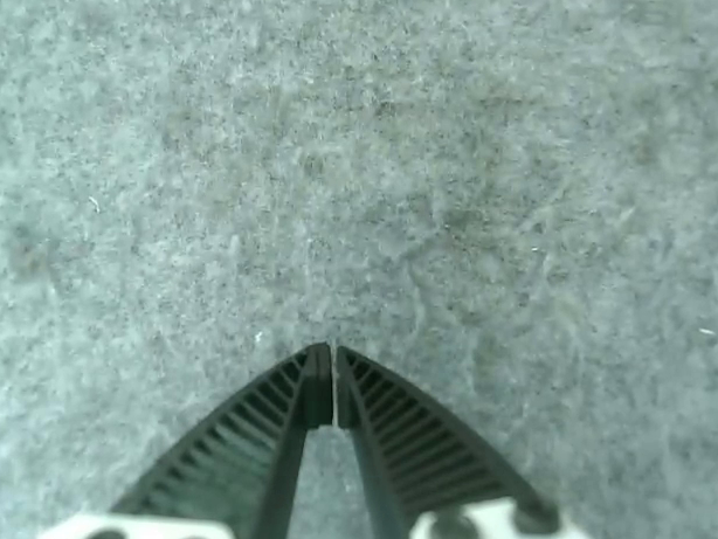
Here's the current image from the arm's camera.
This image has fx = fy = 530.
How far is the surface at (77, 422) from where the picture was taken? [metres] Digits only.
0.15
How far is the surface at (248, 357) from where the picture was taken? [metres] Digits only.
0.15
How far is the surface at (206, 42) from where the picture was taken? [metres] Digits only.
0.18
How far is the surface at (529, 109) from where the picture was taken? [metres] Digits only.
0.18
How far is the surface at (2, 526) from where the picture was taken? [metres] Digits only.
0.14
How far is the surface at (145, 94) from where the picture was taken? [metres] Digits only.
0.17
